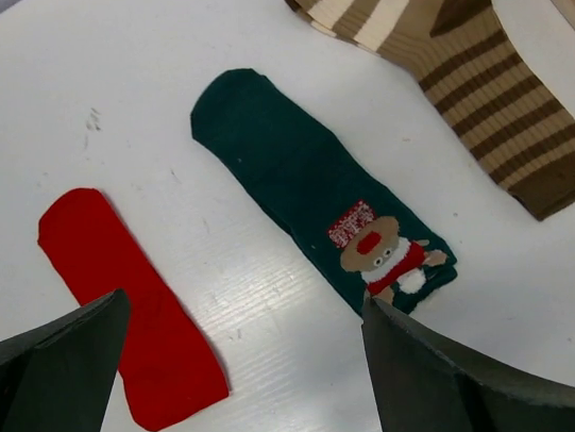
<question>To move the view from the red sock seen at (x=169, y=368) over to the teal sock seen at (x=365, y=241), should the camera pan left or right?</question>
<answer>right</answer>
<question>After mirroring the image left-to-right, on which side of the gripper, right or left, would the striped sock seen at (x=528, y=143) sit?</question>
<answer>left</answer>
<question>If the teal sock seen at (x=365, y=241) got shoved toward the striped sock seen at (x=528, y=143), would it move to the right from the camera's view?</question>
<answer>yes</answer>
